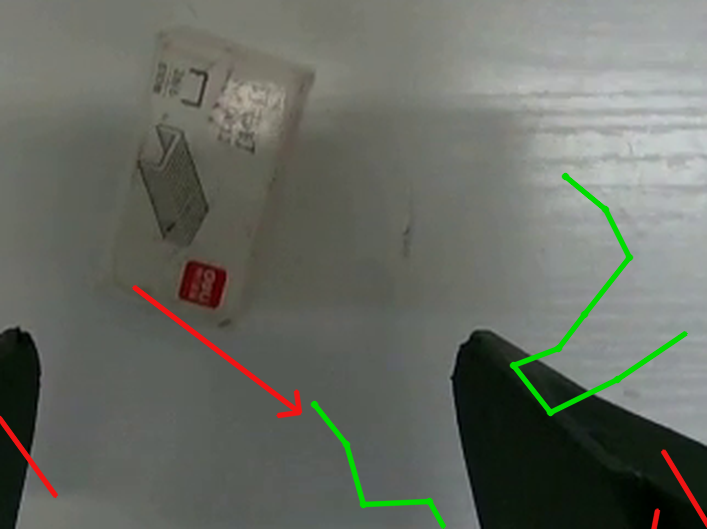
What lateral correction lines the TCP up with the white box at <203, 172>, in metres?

0.008 m to the left.

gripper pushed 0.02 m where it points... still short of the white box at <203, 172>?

Yes.

